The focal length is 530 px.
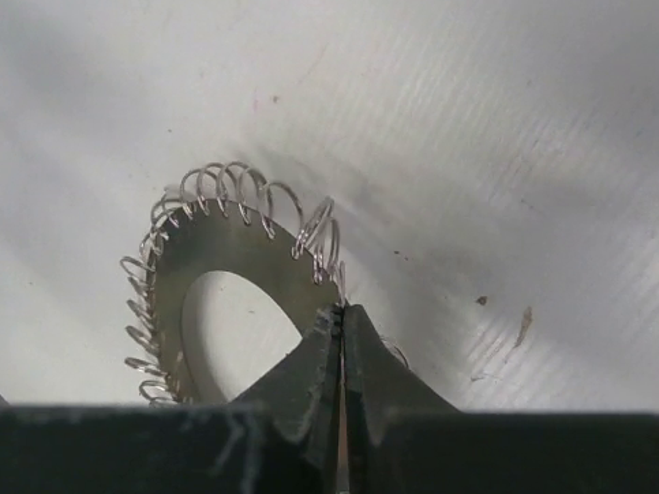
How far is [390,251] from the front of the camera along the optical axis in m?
0.197

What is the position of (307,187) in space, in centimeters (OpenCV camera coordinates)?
(-0.8, -2.3, 20.9)

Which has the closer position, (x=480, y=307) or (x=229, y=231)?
(x=480, y=307)

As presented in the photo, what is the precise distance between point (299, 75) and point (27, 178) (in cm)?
17.7

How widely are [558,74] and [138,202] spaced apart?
0.189 metres

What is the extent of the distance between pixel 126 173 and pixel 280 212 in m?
0.089

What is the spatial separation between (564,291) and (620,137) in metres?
0.051

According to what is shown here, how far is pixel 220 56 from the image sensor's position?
220mm

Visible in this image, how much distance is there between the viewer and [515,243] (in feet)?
0.573

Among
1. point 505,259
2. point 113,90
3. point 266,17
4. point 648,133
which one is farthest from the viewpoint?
point 113,90

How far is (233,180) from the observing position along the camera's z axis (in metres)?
0.225

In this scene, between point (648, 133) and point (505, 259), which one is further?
point (505, 259)

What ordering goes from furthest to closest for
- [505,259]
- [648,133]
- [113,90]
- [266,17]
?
[113,90]
[266,17]
[505,259]
[648,133]

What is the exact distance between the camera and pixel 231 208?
0.222 metres

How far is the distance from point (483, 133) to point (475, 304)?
0.193 feet

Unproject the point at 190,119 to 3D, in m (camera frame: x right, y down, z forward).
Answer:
(-0.060, -0.055, 0.232)

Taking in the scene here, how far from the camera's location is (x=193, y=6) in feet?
0.730

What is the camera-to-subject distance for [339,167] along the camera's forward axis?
0.202 m

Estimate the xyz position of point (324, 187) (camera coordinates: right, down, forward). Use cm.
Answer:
(-0.2, -2.3, 20.6)

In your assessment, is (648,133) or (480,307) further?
(480,307)

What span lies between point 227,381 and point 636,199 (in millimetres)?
180

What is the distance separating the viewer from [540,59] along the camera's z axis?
0.163 meters

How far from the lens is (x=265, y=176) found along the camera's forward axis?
0.218 m
